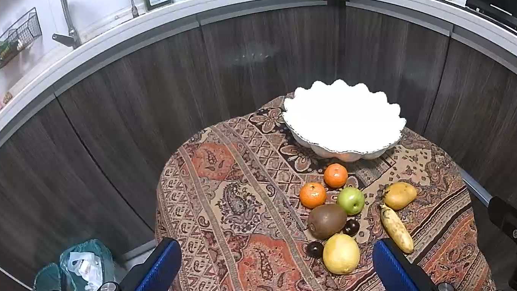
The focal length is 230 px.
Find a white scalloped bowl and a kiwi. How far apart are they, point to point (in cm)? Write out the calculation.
White scalloped bowl: at (342, 122), depth: about 56.8 cm
Kiwi: at (326, 221), depth: about 34.5 cm
Offset in the image plane: about 22.2 cm
Depth offset = 56.8 - 34.5 = 22.3 cm
Straight-line distance = sqrt(offset in the image plane^2 + depth offset^2) = sqrt(22.2^2 + 22.3^2) = 31.5 cm
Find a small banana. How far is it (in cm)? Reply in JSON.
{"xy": [397, 229], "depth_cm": 33.9}
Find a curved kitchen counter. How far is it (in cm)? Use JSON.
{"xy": [203, 6], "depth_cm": 41.4}
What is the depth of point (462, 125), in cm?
43.9
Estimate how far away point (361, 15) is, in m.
0.538
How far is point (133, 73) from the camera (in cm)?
44.1
